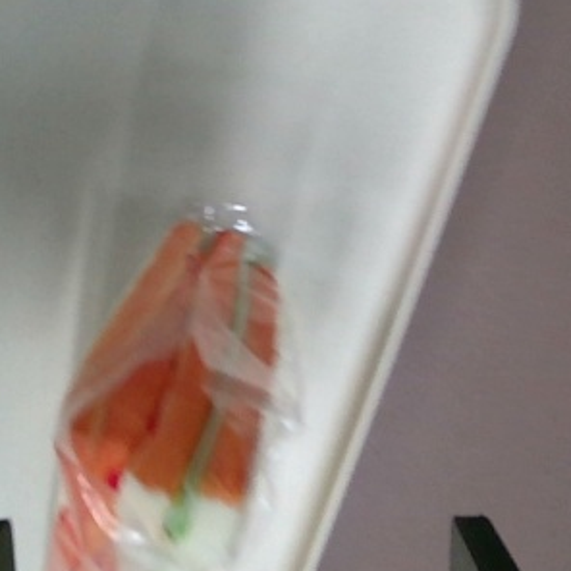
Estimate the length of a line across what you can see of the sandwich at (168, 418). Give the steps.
Real size ≈ 5.8 cm
Edge pixels: (77, 379), (261, 458)
Size in pixels = √((261 - 77)² + (458 - 379)²) = 200 px
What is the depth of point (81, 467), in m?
0.192
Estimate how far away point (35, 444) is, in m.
0.264
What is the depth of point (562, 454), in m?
0.281
